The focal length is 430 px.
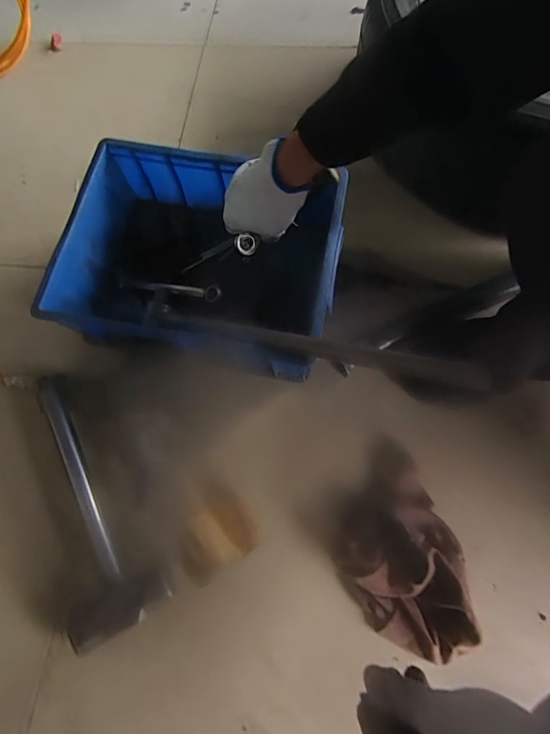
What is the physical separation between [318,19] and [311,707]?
1.23 meters

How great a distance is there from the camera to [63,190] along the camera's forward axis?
2.387 ft

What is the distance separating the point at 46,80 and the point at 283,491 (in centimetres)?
100.6

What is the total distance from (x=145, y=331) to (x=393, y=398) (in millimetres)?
338

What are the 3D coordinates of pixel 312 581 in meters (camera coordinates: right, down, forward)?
(0.041, 0.230, 0.508)

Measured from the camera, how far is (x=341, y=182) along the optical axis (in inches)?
20.03

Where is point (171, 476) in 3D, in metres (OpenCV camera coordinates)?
(-0.121, 0.122, 0.516)

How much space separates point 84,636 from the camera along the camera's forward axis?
0.47 m

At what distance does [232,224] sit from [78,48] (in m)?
0.79

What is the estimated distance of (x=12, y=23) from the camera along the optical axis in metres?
1.02

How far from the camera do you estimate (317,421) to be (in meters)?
0.57

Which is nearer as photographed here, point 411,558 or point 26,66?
point 411,558

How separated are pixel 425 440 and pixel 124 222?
1.727 feet

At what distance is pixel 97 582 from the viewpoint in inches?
19.24

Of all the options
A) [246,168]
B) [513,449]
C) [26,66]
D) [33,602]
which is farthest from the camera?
[26,66]

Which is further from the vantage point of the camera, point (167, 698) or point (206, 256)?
point (206, 256)

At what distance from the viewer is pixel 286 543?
519 mm

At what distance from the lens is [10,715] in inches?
19.13

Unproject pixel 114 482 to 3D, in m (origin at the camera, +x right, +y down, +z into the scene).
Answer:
(-0.182, 0.124, 0.499)

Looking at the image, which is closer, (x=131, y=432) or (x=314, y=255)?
(x=131, y=432)

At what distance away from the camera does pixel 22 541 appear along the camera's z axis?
0.55 metres

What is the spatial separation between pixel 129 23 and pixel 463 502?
3.945 feet

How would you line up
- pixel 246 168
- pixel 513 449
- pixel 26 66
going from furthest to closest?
pixel 26 66 > pixel 513 449 > pixel 246 168
